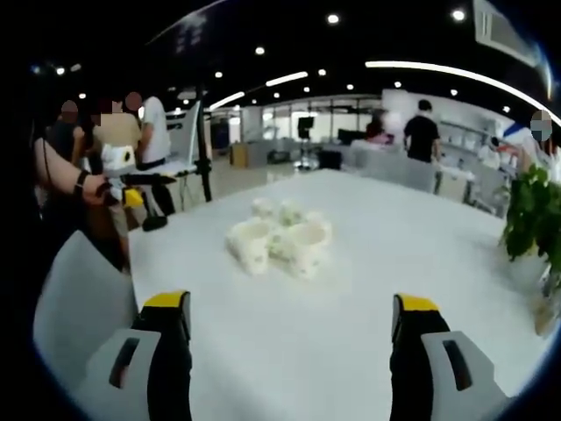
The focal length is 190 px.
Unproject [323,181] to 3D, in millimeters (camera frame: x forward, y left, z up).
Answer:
(937, -171, 161)

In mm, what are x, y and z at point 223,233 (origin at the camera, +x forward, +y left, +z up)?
(471, 177, -54)

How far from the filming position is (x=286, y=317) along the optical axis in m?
0.247

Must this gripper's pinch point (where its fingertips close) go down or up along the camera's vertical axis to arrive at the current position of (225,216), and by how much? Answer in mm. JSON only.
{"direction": "up", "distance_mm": 46}

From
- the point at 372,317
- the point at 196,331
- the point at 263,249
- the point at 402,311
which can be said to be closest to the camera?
the point at 402,311

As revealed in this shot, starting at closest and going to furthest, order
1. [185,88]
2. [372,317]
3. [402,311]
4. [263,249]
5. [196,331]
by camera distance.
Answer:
[402,311] < [196,331] < [372,317] < [263,249] < [185,88]

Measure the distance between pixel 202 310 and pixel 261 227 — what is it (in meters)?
0.183

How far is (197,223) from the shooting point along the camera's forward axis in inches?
20.64

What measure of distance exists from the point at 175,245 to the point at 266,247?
0.267 meters

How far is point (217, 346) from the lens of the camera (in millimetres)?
192

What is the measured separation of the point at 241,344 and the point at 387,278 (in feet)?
0.924

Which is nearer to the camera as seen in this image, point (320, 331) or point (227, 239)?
point (320, 331)

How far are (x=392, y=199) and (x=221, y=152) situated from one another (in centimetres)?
550.6

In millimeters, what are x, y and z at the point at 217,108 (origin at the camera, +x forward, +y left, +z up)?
(4808, 2242, 3274)

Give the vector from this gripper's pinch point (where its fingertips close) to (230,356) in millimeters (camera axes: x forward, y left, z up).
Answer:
(53, 88, -132)

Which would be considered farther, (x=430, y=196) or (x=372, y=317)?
(x=430, y=196)

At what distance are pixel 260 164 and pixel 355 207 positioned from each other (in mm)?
4881

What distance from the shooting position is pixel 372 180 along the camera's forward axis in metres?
1.009

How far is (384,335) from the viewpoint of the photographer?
7.88 inches

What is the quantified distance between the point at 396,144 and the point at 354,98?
2.884 metres

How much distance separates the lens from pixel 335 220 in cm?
53.8

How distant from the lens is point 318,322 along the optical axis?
23.7 centimetres

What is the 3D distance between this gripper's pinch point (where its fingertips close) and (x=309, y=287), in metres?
0.194

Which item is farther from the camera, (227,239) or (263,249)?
(227,239)

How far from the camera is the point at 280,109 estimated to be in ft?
16.711

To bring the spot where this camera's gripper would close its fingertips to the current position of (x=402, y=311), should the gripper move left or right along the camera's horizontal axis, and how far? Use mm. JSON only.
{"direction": "right", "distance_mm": 48}

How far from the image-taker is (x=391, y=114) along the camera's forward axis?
2.537 meters
